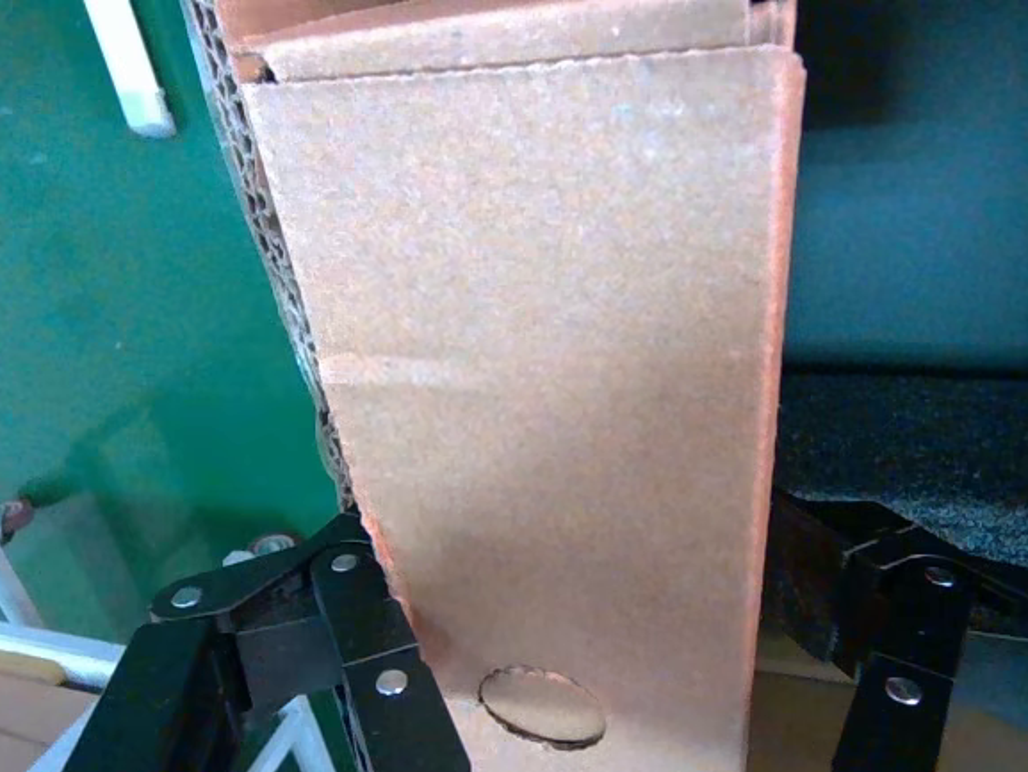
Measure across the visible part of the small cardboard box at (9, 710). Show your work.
Actual size ≈ 7.4 cm
Edges: (5, 733), (17, 677)
Size in the image = √((17 - 5)² + (733 - 677)²) = 57 px
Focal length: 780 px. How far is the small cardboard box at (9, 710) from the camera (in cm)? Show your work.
Distance = focal length × actual size / size in the image = 780 × 7.4 / 57 = 101.3 cm
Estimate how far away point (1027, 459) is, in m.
0.293
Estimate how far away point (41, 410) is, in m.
1.162
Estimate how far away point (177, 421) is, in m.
1.084
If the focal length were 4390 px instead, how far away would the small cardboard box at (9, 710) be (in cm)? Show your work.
Distance = focal length × actual size / size in the image = 4390 × 7.4 / 57 = 569.9 cm
